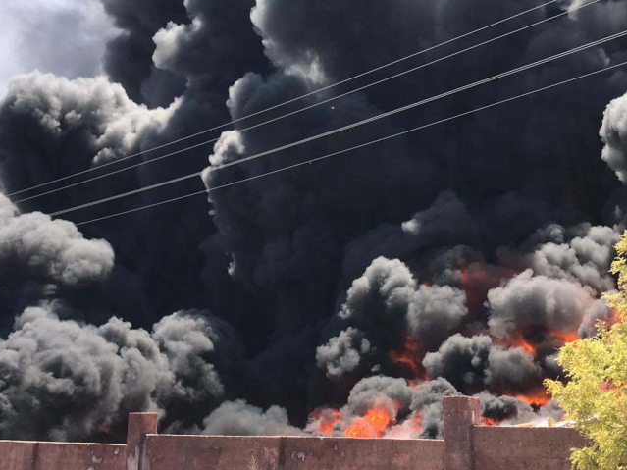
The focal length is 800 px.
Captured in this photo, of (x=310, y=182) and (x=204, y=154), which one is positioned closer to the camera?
(x=310, y=182)

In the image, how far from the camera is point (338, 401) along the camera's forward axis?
48.6 metres

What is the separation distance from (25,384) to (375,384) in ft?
65.2

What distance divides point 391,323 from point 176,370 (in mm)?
15926

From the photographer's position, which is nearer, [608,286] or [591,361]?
[591,361]

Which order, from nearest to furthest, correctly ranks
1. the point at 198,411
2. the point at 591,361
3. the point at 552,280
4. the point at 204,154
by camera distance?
the point at 591,361
the point at 552,280
the point at 198,411
the point at 204,154

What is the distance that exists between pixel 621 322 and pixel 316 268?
41360 millimetres

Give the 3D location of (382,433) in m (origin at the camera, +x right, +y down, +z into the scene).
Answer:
(3.33, 9.59, 38.13)

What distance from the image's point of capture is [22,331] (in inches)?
2014

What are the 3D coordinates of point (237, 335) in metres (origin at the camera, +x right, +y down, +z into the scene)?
(-5.84, 7.76, 61.53)

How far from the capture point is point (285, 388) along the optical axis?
5369 centimetres

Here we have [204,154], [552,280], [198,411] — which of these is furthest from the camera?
[204,154]

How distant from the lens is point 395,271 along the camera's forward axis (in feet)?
147

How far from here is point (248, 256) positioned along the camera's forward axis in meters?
56.7

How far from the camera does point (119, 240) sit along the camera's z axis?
6814 centimetres

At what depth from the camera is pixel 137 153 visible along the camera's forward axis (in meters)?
64.9

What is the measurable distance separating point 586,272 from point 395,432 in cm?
1316

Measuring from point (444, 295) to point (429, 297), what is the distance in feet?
2.65

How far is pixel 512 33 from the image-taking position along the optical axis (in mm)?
51964

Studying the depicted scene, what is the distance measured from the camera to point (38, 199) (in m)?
68.2

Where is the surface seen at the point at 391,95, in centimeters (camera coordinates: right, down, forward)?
(563, -997, 5713)

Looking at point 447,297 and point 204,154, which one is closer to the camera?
point 447,297

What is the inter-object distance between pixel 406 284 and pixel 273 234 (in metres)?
13.7
